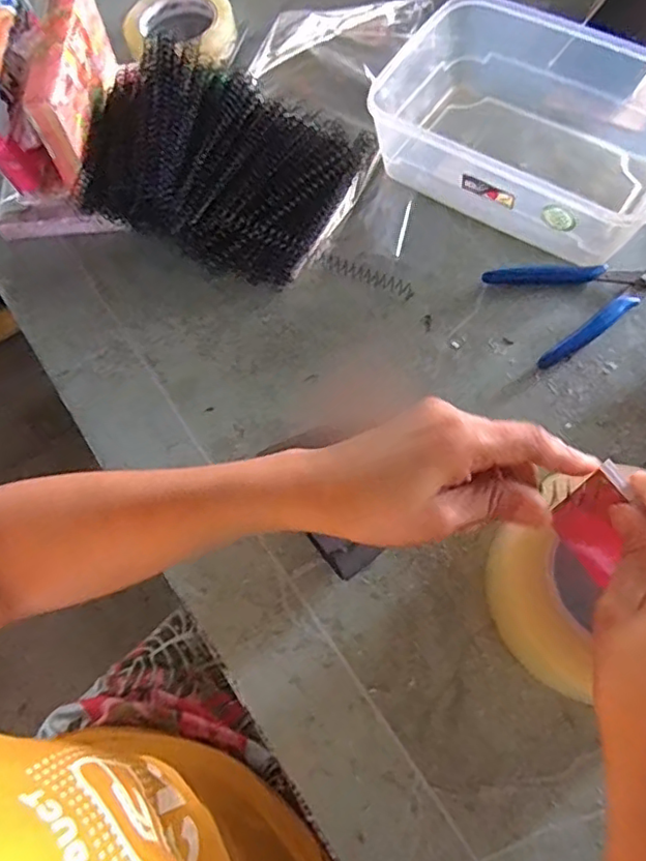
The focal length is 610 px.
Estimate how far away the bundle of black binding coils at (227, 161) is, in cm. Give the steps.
Endpoints: (91, 110), (342, 221)
True span ≈ 22.2 cm
Apparent span = √((342 − 91)² + (221 − 110)²) = 274 px
Depth = focal length × true span / apparent span = 610 × 22.2 / 274 = 49.4 cm
